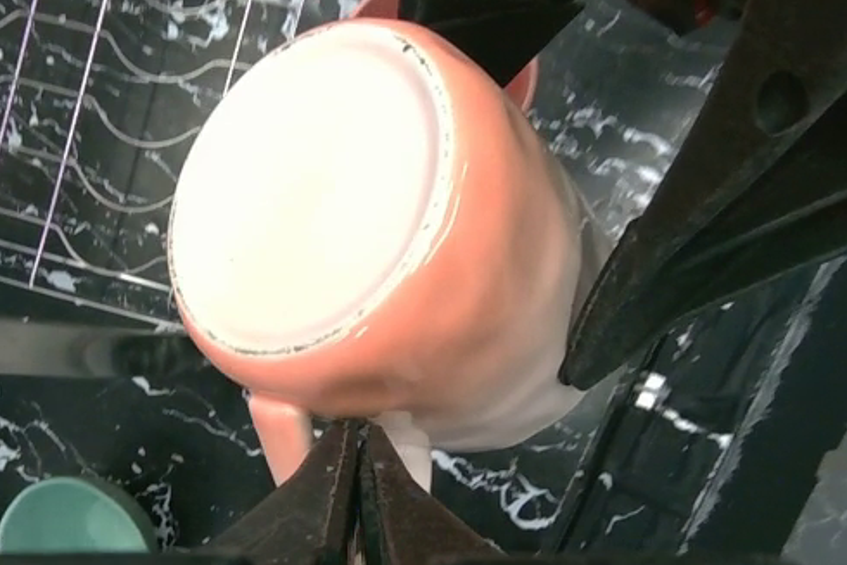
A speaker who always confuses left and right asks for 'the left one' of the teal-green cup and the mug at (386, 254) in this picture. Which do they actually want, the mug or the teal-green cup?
The mug.
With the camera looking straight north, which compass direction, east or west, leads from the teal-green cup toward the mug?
East.
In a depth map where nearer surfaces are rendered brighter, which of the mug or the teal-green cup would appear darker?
The teal-green cup.
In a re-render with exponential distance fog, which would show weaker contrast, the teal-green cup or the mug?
The teal-green cup.
